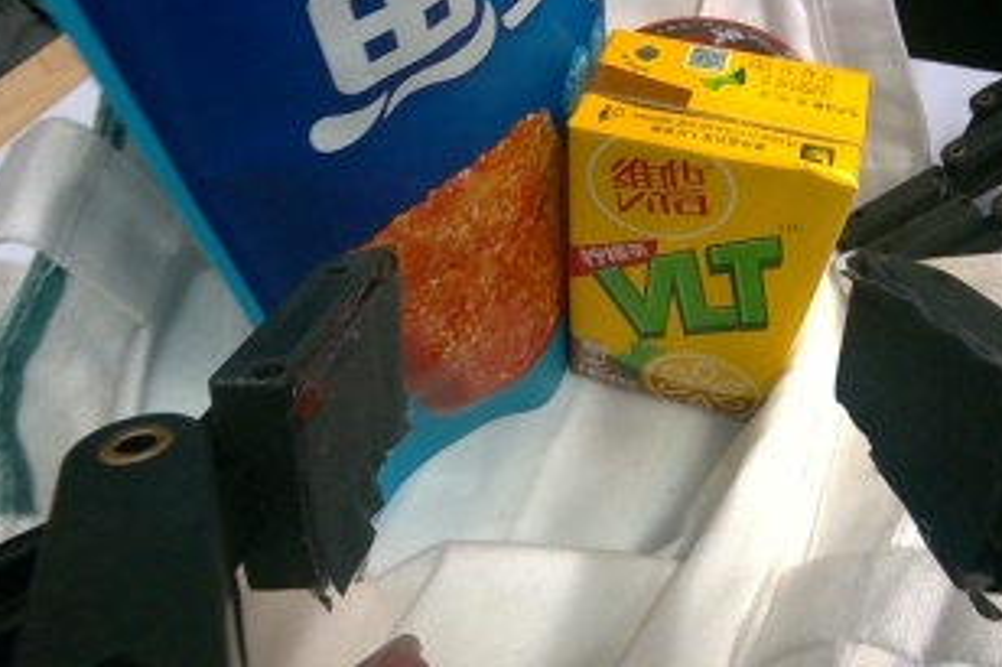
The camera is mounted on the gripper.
Question: Measure the width of the juice box from the image.
Answer: Roughly 0.062 m.

Question: Which of these is closer to the viewer: the juice box or the blue snack bag?
Answer: The blue snack bag.

